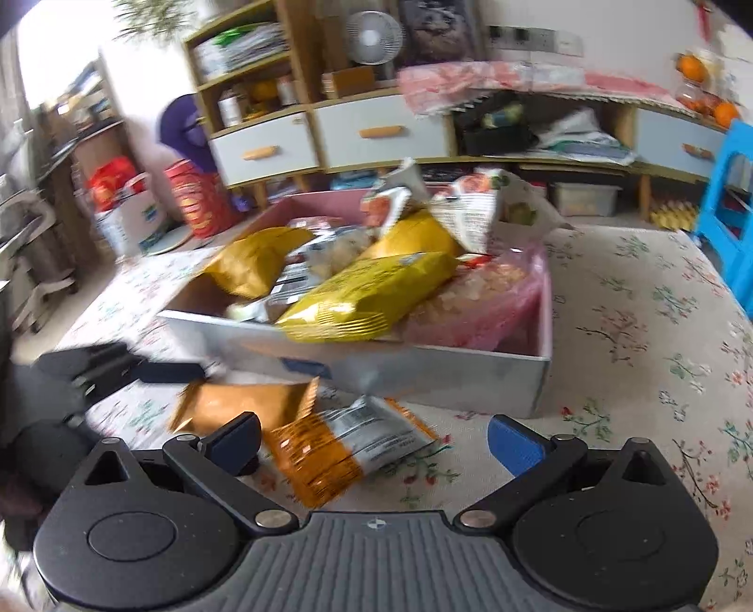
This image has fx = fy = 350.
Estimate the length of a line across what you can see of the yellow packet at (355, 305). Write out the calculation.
Actual size ≈ 8.3 cm
Edge pixels: (301, 341), (439, 252)
Apparent size = √((439 − 301)² + (341 − 252)²) = 164 px
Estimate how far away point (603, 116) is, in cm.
72.5
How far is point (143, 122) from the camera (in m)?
1.180
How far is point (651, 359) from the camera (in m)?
0.171
